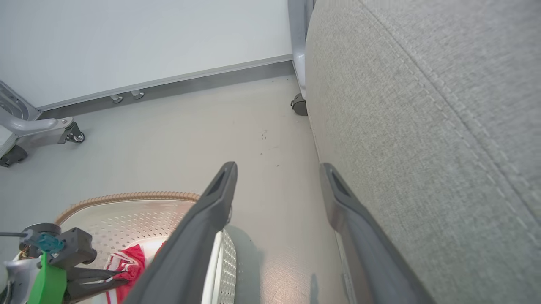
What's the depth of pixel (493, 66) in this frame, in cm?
That's 10.2 centimeters.
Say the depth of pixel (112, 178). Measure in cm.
I'd say 55.3 centimeters.
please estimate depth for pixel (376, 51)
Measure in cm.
Its depth is about 16.1 centimeters.
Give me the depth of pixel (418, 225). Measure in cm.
Estimated at 11.0 centimeters.
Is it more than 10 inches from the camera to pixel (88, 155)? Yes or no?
yes
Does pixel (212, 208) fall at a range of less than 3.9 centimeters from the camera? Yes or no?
no
